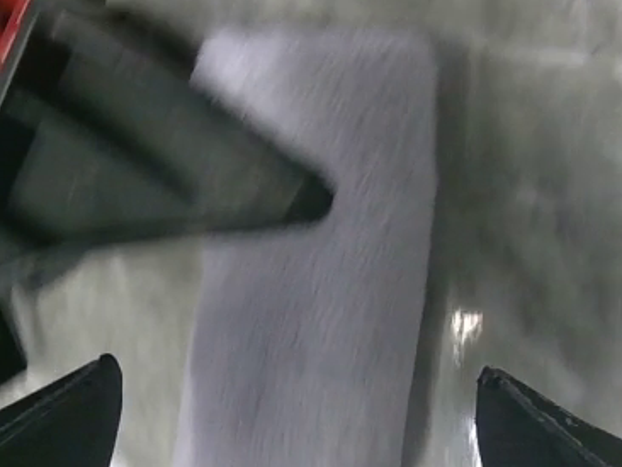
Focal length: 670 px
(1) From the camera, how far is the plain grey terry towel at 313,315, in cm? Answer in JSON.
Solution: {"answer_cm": 16.8}
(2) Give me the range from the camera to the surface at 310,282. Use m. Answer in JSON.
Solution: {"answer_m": 0.168}
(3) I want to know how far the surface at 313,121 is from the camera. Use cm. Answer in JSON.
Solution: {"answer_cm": 17.0}
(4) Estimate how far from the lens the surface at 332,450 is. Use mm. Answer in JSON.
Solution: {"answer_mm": 168}
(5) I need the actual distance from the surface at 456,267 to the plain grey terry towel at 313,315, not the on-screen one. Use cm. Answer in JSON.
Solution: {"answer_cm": 4.7}
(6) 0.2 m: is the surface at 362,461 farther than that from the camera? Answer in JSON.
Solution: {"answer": false}
